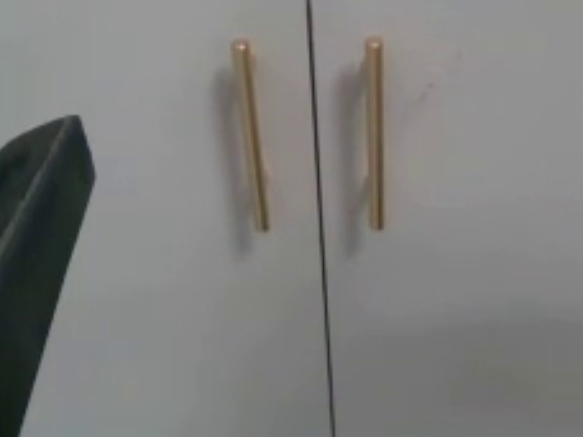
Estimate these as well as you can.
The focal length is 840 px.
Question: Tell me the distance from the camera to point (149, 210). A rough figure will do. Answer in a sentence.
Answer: Point (149, 210) has a depth from the camera of 61 cm.

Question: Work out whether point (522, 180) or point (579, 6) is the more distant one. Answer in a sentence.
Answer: From the camera's viewpoint, the farther of point (522, 180) and point (579, 6) is point (522, 180).

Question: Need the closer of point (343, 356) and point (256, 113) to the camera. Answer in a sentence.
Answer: Looking at point (343, 356) and point (256, 113), the camera sits closer to point (256, 113).

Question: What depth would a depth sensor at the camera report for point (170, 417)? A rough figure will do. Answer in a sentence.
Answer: Measured from the camera, point (170, 417) is 76 cm away.

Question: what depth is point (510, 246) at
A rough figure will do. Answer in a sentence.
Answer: The scene depth at point (510, 246) is 62 cm.

